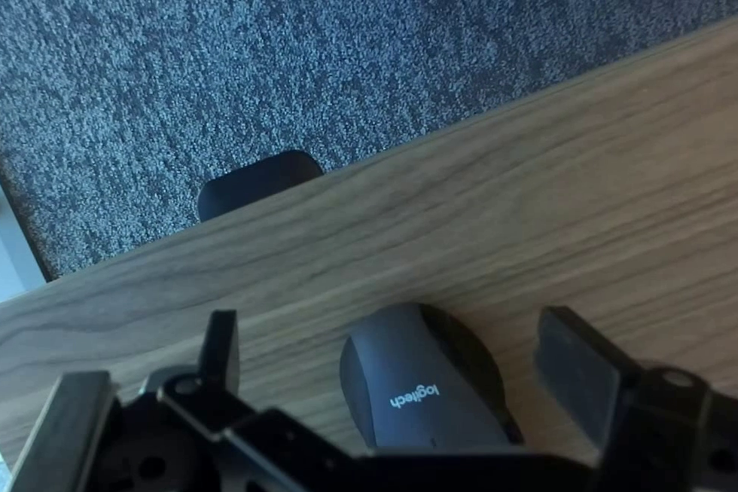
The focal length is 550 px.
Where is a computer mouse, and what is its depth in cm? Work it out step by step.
Pixel: (423, 390)
Edge pixels: (341, 384), (498, 370)
Size in the image = √((498 − 341)² + (384 − 370)²) = 158 px
Actual size ≈ 7.1 cm
Distance from the camera = focal length × actual size ÷ size in the image = 550 × 7.1 ÷ 158 = 24.7 cm
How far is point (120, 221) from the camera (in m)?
1.050
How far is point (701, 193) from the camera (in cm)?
23.1
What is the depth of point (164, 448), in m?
0.113
